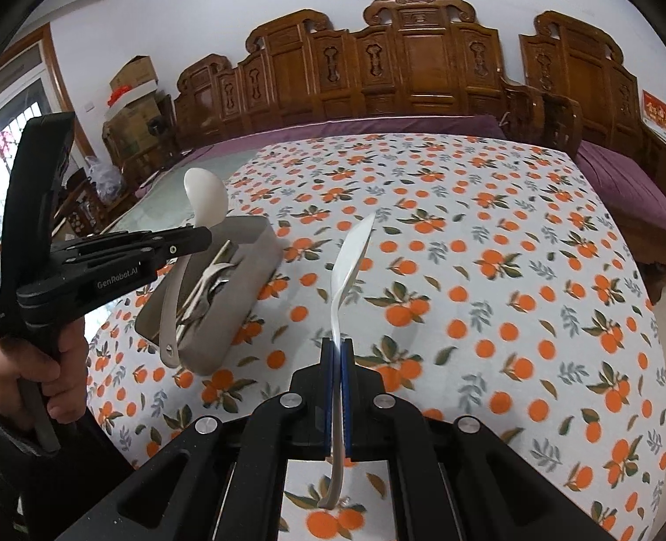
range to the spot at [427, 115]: 1.02 m.
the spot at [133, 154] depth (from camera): 1.45 m.
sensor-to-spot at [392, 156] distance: 0.51 m.
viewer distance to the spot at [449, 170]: 0.43 m.
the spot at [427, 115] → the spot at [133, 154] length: 1.93 m.
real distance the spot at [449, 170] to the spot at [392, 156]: 0.13 m.
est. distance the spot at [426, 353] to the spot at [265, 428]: 0.19 m.
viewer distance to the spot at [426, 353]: 0.22 m.
